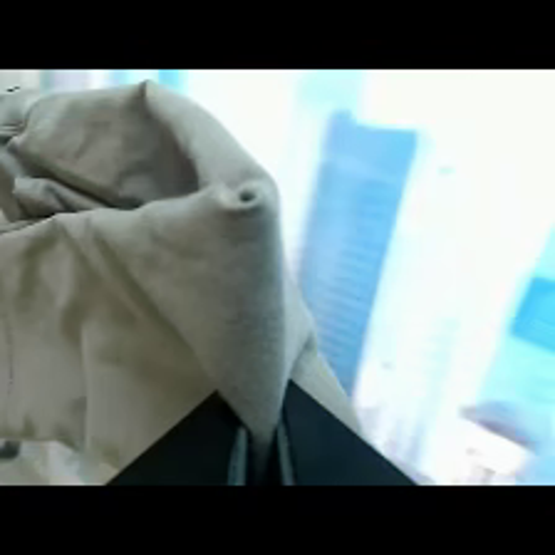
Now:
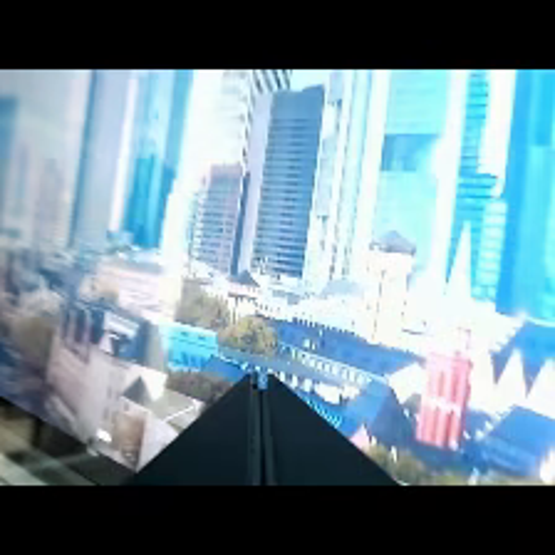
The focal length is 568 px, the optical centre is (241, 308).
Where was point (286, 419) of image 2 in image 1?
on the gripper
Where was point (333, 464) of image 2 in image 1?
on the gripper
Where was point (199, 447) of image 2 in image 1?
on the gripper
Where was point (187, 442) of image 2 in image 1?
on the gripper
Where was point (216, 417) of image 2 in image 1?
on the gripper
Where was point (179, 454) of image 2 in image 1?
on the gripper
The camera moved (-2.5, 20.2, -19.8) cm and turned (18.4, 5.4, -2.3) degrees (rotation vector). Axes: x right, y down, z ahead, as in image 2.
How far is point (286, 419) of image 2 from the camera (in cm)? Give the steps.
In image 1: it moves with the camera, so can't triangulate
Depth by eye ≈ 16.6 cm
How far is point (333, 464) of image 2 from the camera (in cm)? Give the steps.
In image 1: it moves with the camera, so can't triangulate
Depth by eye ≈ 13.7 cm
